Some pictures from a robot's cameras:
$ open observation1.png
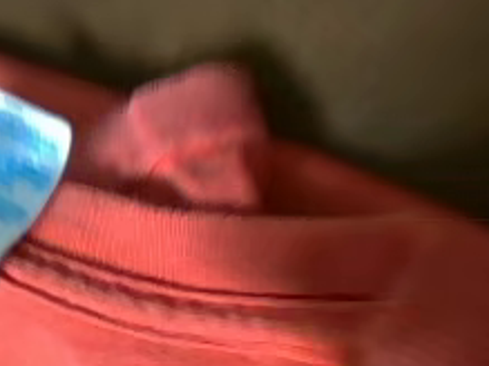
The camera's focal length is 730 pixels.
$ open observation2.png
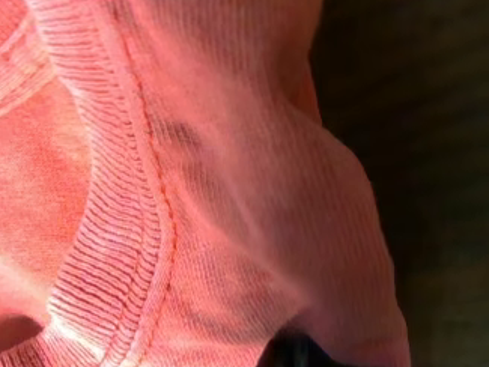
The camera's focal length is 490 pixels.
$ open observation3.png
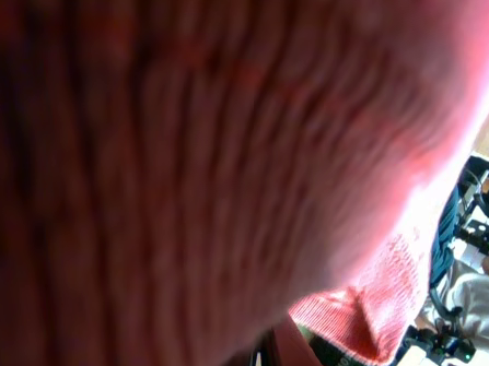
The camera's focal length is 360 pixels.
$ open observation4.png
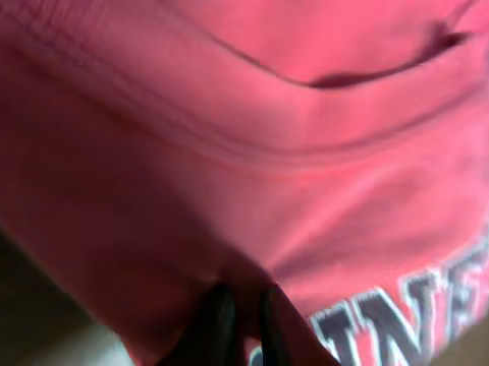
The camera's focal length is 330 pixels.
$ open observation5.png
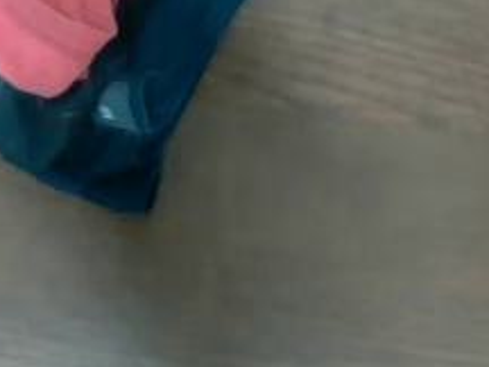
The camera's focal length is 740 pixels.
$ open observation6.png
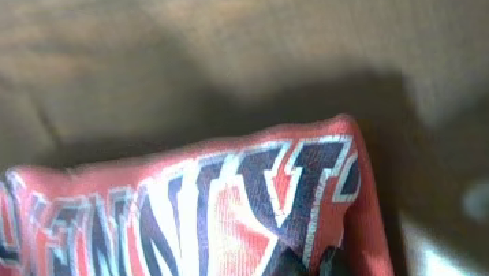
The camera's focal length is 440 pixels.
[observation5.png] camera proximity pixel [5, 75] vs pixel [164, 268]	pixel [5, 75]
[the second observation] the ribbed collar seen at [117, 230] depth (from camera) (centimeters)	11.0
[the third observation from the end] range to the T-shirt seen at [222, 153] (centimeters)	10.7
